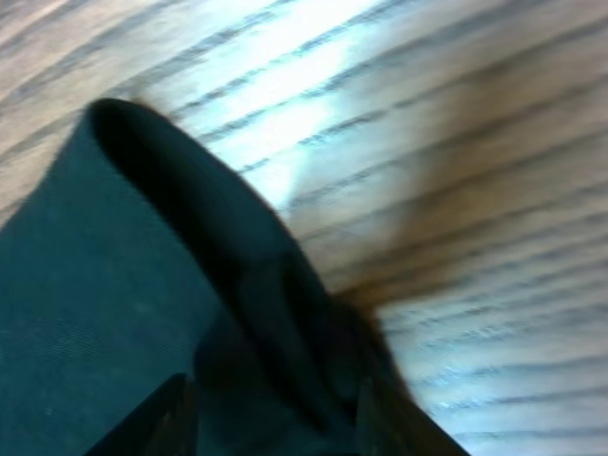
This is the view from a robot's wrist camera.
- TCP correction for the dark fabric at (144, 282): Left: 35 millimeters, then up: 8 millimeters
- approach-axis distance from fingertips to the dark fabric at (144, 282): 33 millimeters
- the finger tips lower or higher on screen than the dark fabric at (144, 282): Lower
